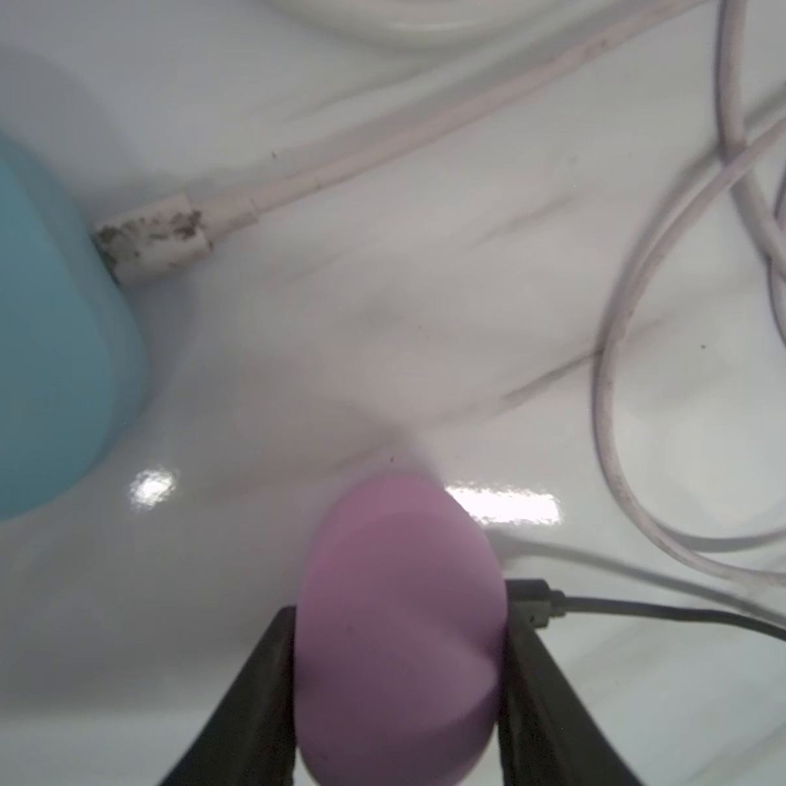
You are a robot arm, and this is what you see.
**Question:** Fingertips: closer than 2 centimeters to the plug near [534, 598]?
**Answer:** nope

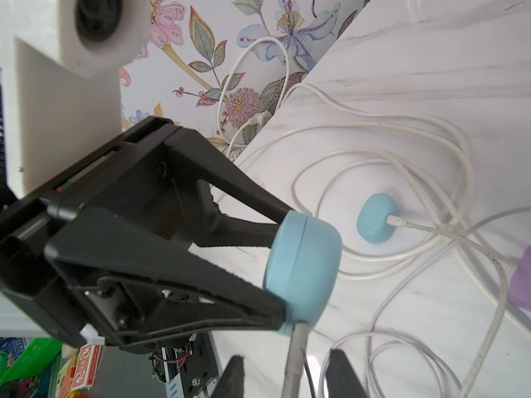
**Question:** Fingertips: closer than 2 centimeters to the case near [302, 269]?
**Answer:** nope

